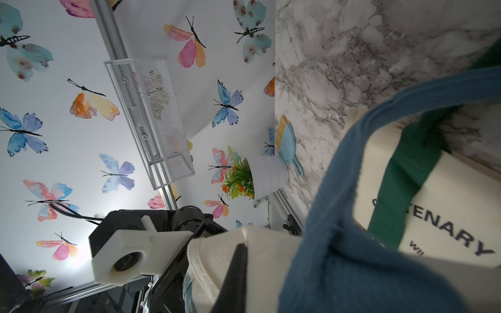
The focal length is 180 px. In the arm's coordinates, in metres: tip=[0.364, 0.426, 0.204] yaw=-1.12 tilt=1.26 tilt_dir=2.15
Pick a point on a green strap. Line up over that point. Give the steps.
Green strap: pixel (421, 144)
Where the gripper would land: (479, 178)
Gap right in the picture ≈ -0.043 m
Gap up in the picture ≈ 0.010 m
Picture right, in the arm's axes = (cos(yaw), sin(yaw)) = (cos(-1.12), sin(-1.12)) = (0.436, -0.900)
Picture up, in the arm's axes = (-sin(yaw), cos(yaw)) = (0.900, 0.436)
Move = gap right × picture right + gap up × picture up = -0.043 × (0.436, -0.900) + 0.010 × (0.900, 0.436) = (-0.010, 0.043) m
New position = tip + move = (0.364, 0.426) + (-0.010, 0.043) = (0.354, 0.469) m
Length of the move = √((-0.010)² + 0.043²) = 0.044 m
Lined up before moving (within 0.02 m)? 0.044 ≥ 0.02, so no
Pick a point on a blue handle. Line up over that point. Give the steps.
Blue handle: pixel (296, 163)
Where the gripper would land: (479, 178)
Gap right in the picture ≈ -0.265 m
Gap up in the picture ≈ -0.172 m (as if seen from straight overhead; perspective puts the point's pixel above the landing spot)
Picture right, in the arm's axes = (cos(yaw), sin(yaw)) = (cos(-1.12), sin(-1.12)) = (0.436, -0.900)
Picture up, in the arm's axes = (-sin(yaw), cos(yaw)) = (0.900, 0.436)
Move = gap right × picture right + gap up × picture up = -0.265 × (0.436, -0.900) + (-0.172) × (0.900, 0.436) = (-0.270, 0.164) m
New position = tip + move = (0.364, 0.426) + (-0.270, 0.164) = (0.094, 0.590) m
Length of the move = √((-0.270)² + 0.164²) = 0.316 m
Lined up before moving (within 0.02 m)? 0.316 ≥ 0.02, so no
